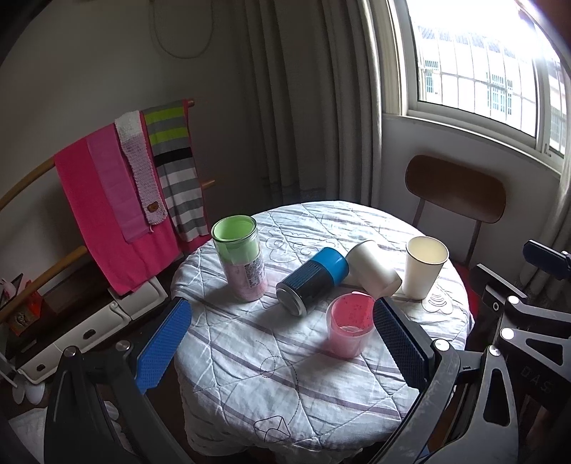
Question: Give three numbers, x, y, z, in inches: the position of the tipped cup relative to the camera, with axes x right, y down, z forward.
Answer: (5.3, 1.9, 11.9)

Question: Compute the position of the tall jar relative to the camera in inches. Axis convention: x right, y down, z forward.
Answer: (-2.2, 1.2, 11.6)

